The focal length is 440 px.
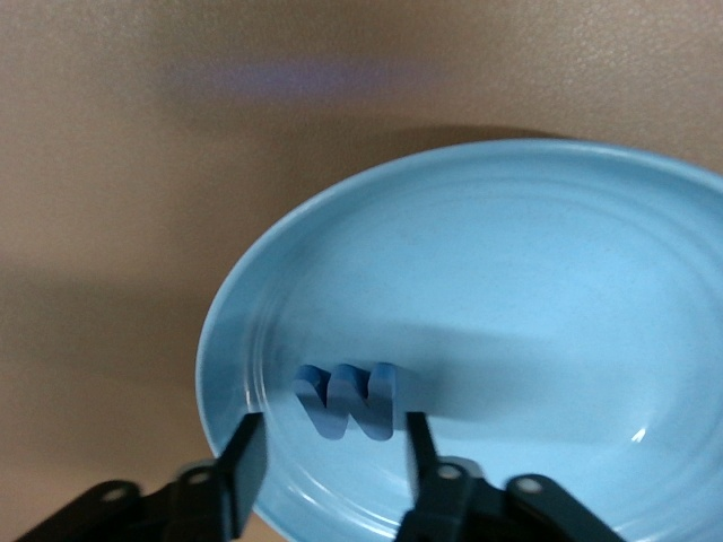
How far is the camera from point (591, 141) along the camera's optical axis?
116 mm

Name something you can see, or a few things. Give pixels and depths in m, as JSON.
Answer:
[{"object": "blue plate", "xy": [543, 282], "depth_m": 0.133}]

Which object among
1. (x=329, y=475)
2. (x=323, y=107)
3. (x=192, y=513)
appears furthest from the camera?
(x=329, y=475)

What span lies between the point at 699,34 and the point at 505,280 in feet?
0.248

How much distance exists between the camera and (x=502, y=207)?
4.82 inches

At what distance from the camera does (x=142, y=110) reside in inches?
5.09

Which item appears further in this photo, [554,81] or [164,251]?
[164,251]

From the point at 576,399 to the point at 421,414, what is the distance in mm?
55

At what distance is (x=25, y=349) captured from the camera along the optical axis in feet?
0.609

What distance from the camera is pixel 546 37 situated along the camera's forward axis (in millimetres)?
106

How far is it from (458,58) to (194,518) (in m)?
0.124

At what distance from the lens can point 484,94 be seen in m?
0.114

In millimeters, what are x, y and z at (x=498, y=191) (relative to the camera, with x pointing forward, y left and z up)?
(119, -37, 22)

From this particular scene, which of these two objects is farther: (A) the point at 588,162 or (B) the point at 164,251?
(B) the point at 164,251

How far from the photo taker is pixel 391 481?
0.185 meters

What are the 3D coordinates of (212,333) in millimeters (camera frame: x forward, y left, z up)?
(135, 47, -19)

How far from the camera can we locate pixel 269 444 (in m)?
0.173
